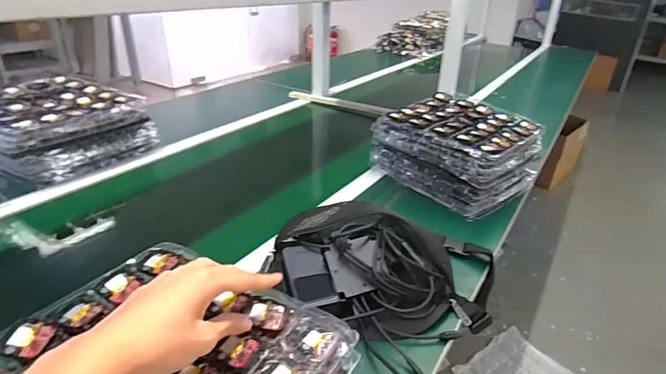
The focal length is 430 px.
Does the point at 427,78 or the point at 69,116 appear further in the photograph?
the point at 427,78

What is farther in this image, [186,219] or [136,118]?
[186,219]

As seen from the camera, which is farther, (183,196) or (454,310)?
(183,196)

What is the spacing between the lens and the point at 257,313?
0.461 m

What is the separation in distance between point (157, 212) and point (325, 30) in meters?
0.728

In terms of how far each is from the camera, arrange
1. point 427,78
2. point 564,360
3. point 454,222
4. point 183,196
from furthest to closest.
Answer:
1. point 427,78
2. point 564,360
3. point 183,196
4. point 454,222

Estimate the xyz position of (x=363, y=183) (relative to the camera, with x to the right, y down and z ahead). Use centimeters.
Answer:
(7.3, -0.6, 94.4)

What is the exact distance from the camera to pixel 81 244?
3.251 ft

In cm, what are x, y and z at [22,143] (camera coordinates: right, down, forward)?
(-53.0, -7.4, 82.7)

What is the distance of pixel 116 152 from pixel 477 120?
2.538 ft

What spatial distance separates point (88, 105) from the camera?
0.963 meters

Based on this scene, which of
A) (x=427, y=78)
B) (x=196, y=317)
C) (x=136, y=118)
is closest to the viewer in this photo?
(x=196, y=317)

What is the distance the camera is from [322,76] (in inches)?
57.01

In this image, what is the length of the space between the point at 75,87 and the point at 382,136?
709 millimetres

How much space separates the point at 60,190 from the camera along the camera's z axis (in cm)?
90.0

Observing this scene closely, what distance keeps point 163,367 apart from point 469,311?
0.412 m

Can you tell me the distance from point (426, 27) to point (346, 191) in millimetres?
1689

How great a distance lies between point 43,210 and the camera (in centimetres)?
89.6

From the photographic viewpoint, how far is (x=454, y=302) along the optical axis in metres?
0.591

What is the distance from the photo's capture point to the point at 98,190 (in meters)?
0.978

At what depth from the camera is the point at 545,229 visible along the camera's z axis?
2010 millimetres

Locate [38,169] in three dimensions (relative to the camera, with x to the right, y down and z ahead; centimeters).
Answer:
(-53.0, -2.9, 86.8)

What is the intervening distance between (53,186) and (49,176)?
0.019 meters
